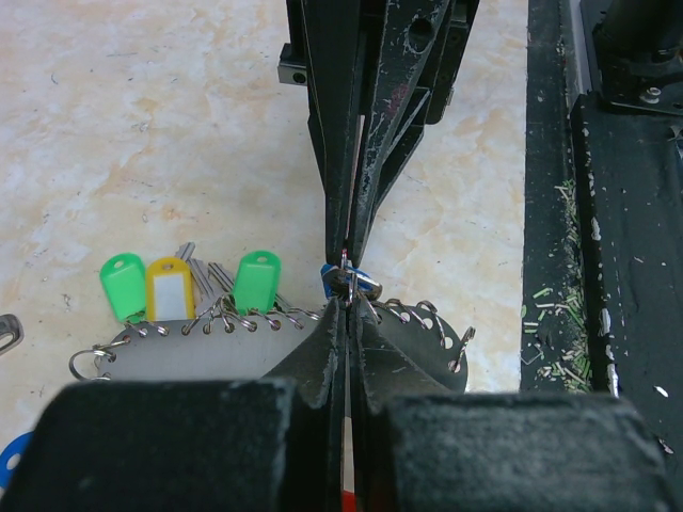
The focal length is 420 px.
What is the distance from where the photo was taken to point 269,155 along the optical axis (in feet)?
0.919

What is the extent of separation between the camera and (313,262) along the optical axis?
9.11 inches

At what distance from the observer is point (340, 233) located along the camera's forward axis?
0.492ft

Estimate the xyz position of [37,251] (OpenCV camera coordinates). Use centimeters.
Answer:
(-17.2, -0.3, 22.9)

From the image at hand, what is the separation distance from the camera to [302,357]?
93mm

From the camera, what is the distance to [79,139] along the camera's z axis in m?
0.282

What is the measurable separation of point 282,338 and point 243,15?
13.82 inches

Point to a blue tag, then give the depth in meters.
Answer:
(362, 285), 0.156 meters

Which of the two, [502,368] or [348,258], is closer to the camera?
[348,258]

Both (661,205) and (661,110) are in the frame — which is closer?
(661,205)

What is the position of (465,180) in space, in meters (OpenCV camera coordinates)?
(0.078, -0.050, 0.273)

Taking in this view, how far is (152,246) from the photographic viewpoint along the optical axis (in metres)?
0.233

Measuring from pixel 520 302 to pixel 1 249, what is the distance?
286 millimetres

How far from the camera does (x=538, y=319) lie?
23.4cm

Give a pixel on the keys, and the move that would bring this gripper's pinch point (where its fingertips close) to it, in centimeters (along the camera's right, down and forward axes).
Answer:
(222, 278), offset (-6.8, -0.7, 7.4)

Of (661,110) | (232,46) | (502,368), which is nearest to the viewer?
(502,368)

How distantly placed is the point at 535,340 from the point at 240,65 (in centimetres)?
30.0

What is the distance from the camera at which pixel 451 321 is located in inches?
8.44

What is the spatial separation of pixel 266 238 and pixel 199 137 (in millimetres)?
103
